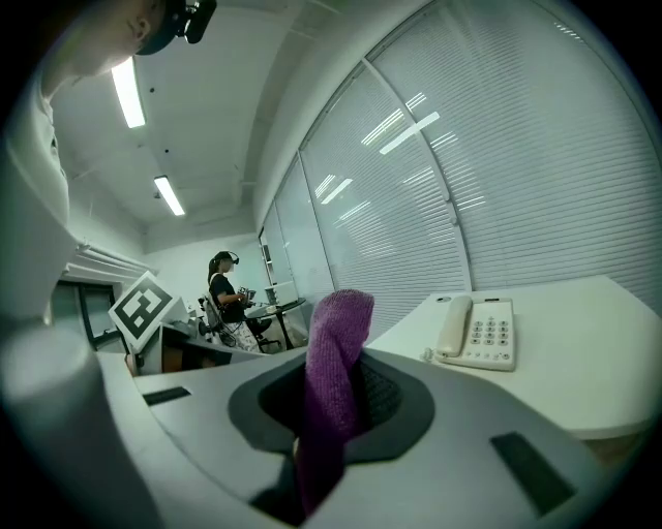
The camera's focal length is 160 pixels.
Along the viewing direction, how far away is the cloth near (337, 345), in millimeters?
Roughly 78 millimeters.
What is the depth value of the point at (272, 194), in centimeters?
Roughly 237.2 centimeters.
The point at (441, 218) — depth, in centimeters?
Roughly 62.6 centimeters.
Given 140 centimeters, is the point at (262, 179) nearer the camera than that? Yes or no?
No.
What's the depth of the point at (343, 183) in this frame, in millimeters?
Roughly 1093 millimeters.
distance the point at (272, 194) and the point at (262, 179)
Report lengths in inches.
Roughly 30.6 inches.
